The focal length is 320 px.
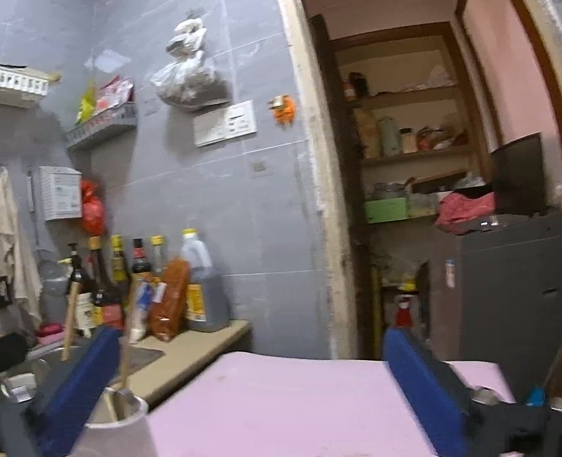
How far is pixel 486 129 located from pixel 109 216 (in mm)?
1967

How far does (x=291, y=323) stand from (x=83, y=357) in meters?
0.727

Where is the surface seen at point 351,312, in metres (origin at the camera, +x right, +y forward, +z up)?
(0.173, 0.754, -0.202)

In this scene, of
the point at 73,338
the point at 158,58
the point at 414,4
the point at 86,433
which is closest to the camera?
the point at 86,433

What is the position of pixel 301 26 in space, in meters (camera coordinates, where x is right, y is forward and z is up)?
(0.066, 0.721, 0.524)

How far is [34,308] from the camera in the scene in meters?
0.644

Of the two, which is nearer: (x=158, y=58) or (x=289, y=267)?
(x=289, y=267)

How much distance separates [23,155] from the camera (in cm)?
70.6

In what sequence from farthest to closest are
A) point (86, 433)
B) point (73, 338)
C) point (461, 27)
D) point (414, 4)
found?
1. point (414, 4)
2. point (461, 27)
3. point (73, 338)
4. point (86, 433)

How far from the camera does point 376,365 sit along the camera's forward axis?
460 mm

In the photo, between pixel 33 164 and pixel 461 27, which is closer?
pixel 33 164

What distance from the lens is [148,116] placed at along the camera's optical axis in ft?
2.853

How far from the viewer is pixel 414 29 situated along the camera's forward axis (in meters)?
1.659

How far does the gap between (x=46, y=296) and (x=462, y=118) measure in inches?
88.45

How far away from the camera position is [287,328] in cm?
77.5

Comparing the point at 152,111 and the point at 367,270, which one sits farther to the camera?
the point at 367,270

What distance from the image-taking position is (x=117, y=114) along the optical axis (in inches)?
31.58

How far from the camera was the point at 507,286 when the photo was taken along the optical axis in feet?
2.927

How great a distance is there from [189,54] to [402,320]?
1519 mm

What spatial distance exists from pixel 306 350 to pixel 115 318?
19.35 inches

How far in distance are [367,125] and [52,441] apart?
2.072 meters

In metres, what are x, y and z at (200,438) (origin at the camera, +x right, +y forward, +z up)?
(-0.093, 0.325, -0.258)

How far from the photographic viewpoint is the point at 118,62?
0.904 metres
